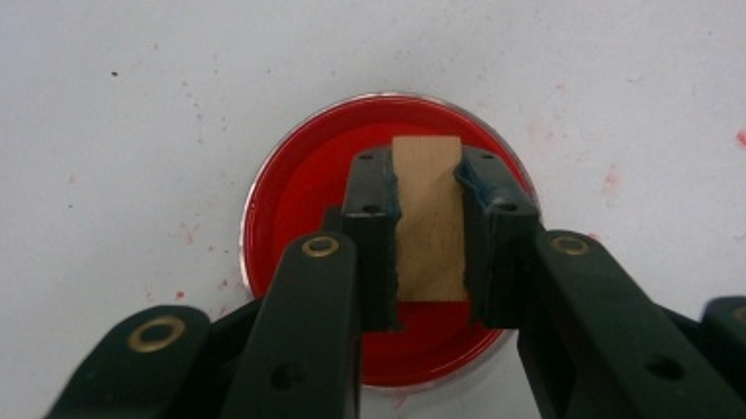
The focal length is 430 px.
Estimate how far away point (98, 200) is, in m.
0.128
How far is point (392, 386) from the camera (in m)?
0.102
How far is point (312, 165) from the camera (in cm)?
11.6
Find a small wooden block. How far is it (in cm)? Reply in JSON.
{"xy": [425, 155], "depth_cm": 10.2}
